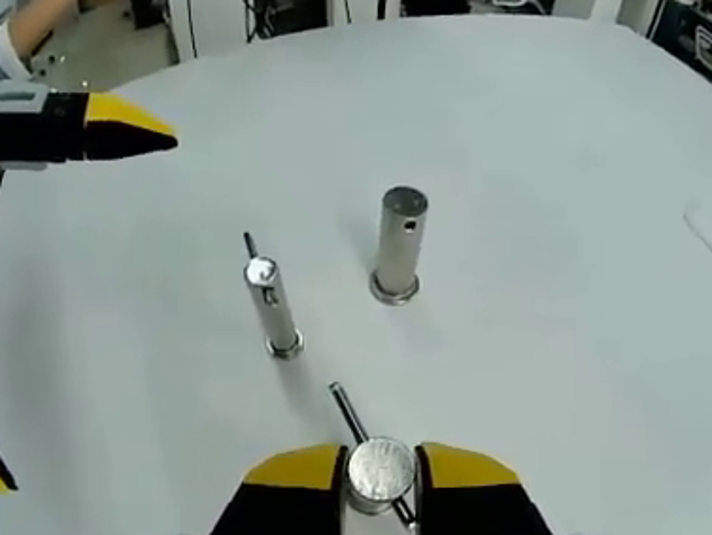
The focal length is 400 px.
Looking through the camera, pixel (514, 379) is about 185 mm away.
Compared with pixel (323, 341), pixel (221, 248) is farther from the lens by 34 mm.
From the viewpoint of this photo, pixel (563, 343) is 197 mm away.
Looking through the camera, pixel (27, 392) is about 167 mm away.
